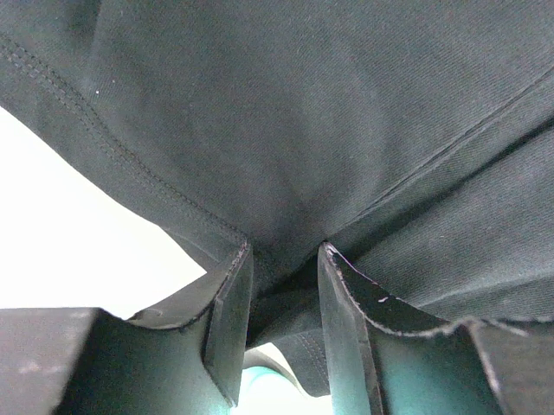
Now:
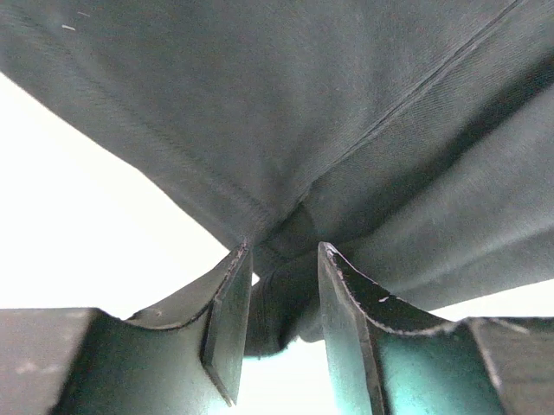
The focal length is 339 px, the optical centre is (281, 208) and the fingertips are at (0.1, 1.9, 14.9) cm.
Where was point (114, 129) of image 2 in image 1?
[130, 184]
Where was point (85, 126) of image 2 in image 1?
[103, 181]
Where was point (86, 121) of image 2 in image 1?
[104, 176]
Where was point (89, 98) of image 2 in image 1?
[109, 156]
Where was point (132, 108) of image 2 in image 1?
[149, 166]
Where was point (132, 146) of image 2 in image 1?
[146, 201]
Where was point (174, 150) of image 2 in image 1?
[189, 205]
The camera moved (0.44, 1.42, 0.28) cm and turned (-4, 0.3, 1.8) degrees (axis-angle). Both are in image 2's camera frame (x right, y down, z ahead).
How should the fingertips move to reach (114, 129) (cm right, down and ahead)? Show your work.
Same point in image 1: (130, 184)
Lens distortion: small
With the camera's turn undone = (130, 184) rotated by (4, -0.3, -1.8) degrees = (126, 165)
Shift in y = 165 - 129 = 36 px
Pixels from centre = 165 - 208 = -43 px
Depth = (focal length × move down - pixels from centre × move ahead) / shift = (339 × 1.42 - (-43) × 0.28) / 36 = (481.38 - (-12.04)) / 36 = 493.42 / 36 = 13.7 cm
Right of the camera = (x - centre x) × depth / focal length = (114 - 281) × 13.7 / 339 = -6.7 cm
Down from the camera = (y - centre y) × depth / focal length = (129 - 208) × 13.7 / 339 = -3.2 cm
From the fingertips = (right, down, depth) - fingertips = (-6.7, -3.2, 13.7) - (0.1, 1.9, 14.9) = (-6.8, -5.1, -1.2) cm
Would the fingertips close on that exact spot? no
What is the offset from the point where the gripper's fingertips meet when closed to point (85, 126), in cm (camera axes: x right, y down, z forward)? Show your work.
Same point in image 1: (103, 181)
Lens distortion: small
With the camera's turn undone = (103, 181) rotated by (4, -0.3, -1.8) degrees = (98, 163)
Shift in y = 163 - 126 = 37 px
Pixels from centre = 163 - 208 = -45 px
Depth = (focal length × move down - pixels from centre × move ahead) / shift = (339 × 1.42 - (-45) × 0.28) / 37 = (481.38 - (-12.6)) / 37 = 493.98 / 37 = 13.4 cm
Right of the camera = (x - centre x) × depth / focal length = (85 - 281) × 13.4 / 339 = -7.7 cm
Down from the camera = (y - centre y) × depth / focal length = (126 - 208) × 13.4 / 339 = -3.2 cm
From the fingertips = (right, down, depth) - fingertips = (-7.7, -3.2, 13.4) - (0.1, 1.9, 14.9) = (-7.8, -5.1, -1.5) cm
Would the fingertips close on that exact spot? no
